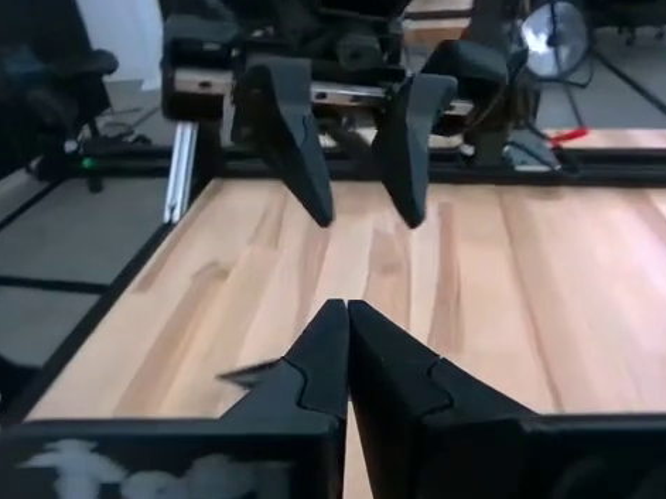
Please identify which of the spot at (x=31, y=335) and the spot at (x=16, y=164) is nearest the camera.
the spot at (x=31, y=335)
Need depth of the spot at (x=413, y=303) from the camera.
40.9 cm
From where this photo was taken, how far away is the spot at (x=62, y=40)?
287.4 cm
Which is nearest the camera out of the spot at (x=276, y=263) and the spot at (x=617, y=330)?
the spot at (x=617, y=330)
